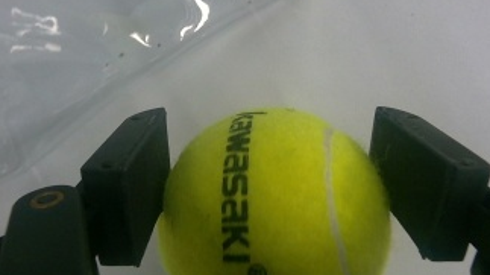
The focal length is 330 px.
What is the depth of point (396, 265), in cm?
13.6
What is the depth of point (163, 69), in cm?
13.8
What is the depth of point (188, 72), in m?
0.139
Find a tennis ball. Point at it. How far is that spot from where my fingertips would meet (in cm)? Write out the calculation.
Where the fingertips would meet: at (272, 157), depth: about 11.2 cm
Tennis ball: at (275, 221), depth: about 7.1 cm
Ahead = object depth - fingertip depth = 7.1 - 11.2 = -4.1 cm
Right of the fingertips: about -0.3 cm
Down from the fingertips: about 1.1 cm
Distance = sqrt(ahead^2 + right^2 + down^2) = sqrt((-4.1)^2 + (-0.3)^2 + 1.1^2) = 4.3 cm
